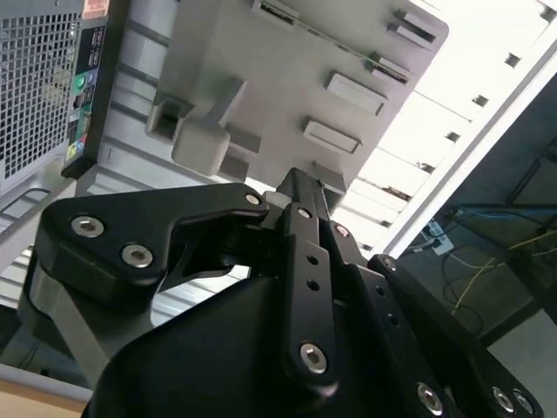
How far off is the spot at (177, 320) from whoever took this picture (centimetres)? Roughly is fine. About 7 centimeters
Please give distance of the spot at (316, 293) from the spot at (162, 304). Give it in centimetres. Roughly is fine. About 45 centimeters
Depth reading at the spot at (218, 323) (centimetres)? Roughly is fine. About 7 centimeters
